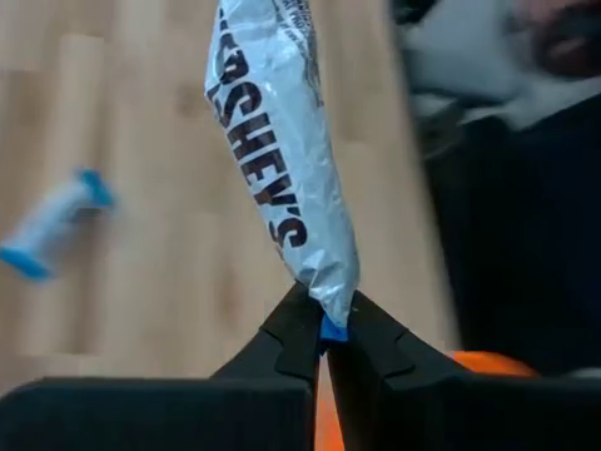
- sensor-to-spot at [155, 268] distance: 0.314 meters
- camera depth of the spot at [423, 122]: 0.473 meters
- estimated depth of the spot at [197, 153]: 0.360 meters
